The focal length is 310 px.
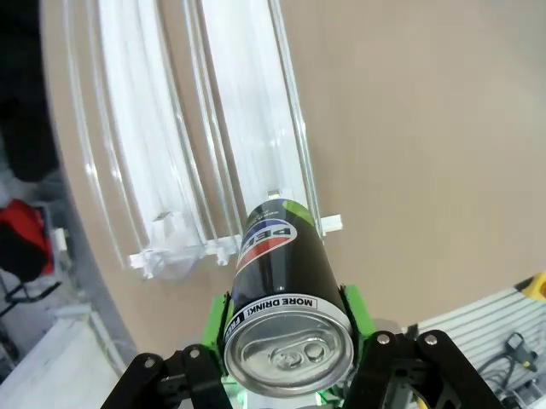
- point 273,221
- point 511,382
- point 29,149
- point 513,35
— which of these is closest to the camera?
point 273,221

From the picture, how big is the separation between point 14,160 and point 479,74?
121.9 centimetres

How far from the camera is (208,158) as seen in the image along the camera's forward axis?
0.313 meters

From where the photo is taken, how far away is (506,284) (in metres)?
0.373

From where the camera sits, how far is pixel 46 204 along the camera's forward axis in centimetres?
110.5

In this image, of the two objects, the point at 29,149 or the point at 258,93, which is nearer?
the point at 258,93

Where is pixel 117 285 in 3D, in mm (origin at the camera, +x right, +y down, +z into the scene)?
(-200, 97, 356)

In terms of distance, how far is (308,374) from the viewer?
10.9cm

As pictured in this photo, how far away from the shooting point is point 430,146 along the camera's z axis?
0.315 metres

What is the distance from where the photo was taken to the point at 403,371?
0.090 metres

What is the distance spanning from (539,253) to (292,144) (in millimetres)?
432

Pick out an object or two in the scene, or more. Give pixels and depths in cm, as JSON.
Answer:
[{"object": "can", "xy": [286, 290], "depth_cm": 11.2}]

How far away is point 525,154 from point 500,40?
157 mm

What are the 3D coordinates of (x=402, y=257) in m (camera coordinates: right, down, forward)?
(0.157, 0.059, 0.354)

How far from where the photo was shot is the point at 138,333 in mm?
377

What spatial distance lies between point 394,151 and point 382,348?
0.876 feet

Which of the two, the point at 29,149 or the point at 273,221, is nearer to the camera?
the point at 273,221

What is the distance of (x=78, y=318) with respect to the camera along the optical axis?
54.02 inches
